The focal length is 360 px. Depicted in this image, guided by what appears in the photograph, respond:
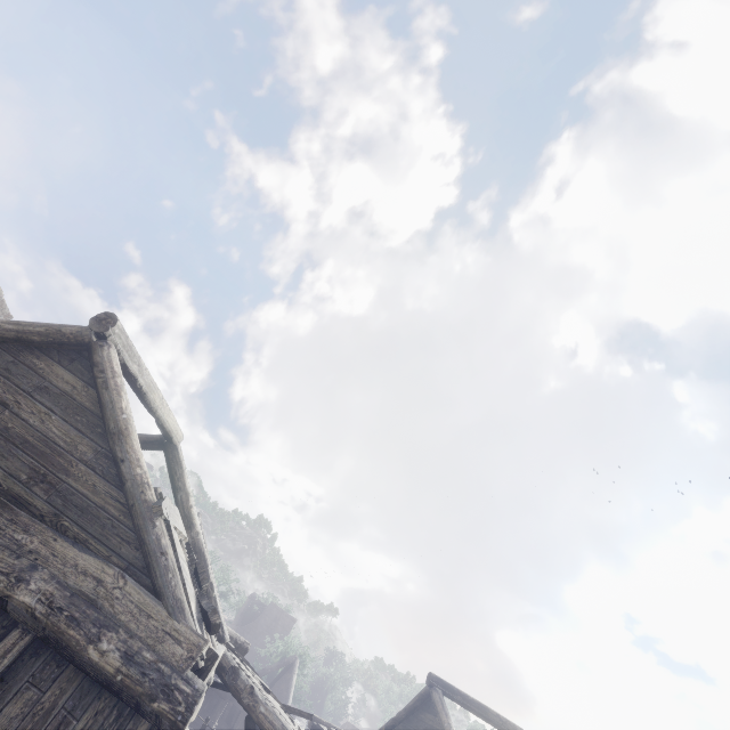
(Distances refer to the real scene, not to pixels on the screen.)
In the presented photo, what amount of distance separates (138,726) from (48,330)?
5694mm

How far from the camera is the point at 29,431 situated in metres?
5.40

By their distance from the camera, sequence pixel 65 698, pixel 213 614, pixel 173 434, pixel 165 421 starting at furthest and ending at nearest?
pixel 173 434 → pixel 165 421 → pixel 213 614 → pixel 65 698

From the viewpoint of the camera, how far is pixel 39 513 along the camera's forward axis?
493cm

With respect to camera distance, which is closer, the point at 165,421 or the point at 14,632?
the point at 14,632

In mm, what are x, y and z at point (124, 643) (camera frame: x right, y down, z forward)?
(-2839, 3298, 4316)

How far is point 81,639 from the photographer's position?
165 inches

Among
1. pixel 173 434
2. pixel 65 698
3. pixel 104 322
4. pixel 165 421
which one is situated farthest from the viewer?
pixel 173 434

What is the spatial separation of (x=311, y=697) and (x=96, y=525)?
64.6 m

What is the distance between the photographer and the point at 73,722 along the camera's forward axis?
3867mm

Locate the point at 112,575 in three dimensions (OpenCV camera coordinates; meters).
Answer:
(-3.27, 2.72, 4.72)

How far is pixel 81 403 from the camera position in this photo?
5.79 m

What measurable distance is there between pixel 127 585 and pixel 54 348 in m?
4.04

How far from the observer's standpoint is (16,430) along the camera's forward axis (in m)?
5.37

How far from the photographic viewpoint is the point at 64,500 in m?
5.08

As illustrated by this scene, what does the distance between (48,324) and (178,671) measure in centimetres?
560

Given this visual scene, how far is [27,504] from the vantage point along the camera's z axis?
4.95m

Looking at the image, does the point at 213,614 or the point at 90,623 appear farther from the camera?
the point at 213,614

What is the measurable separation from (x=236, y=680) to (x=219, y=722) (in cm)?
2277

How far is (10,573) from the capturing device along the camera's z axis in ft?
14.2

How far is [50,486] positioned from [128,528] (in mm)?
1249

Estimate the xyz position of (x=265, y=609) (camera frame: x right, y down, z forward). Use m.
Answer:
(-12.68, 31.09, 46.38)

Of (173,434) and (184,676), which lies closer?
(184,676)
